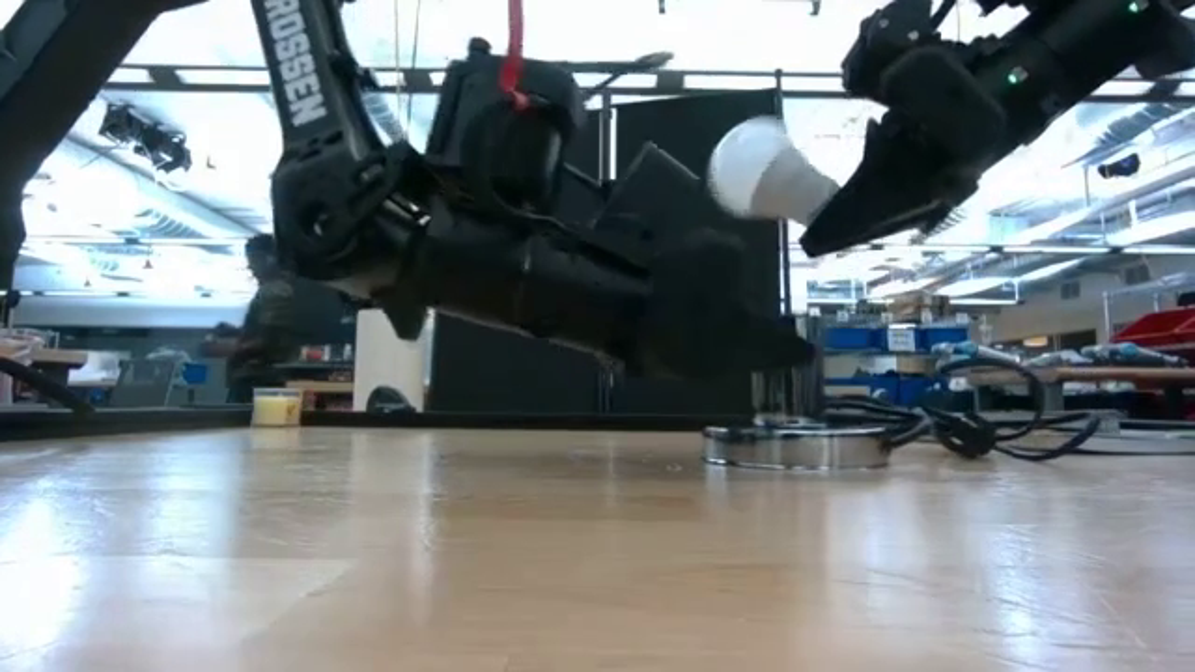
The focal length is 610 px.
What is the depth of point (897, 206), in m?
0.341
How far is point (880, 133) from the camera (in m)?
0.330
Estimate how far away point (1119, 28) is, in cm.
30.9
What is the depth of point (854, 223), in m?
0.356
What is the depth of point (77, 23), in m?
0.357
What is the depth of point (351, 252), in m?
0.303
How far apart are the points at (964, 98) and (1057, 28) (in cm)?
10.0
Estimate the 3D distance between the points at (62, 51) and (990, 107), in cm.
50.5
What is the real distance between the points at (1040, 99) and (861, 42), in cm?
9.9
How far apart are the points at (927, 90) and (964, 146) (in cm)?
3.2
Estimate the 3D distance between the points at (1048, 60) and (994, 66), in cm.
2.4
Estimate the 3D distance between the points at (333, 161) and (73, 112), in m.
0.223
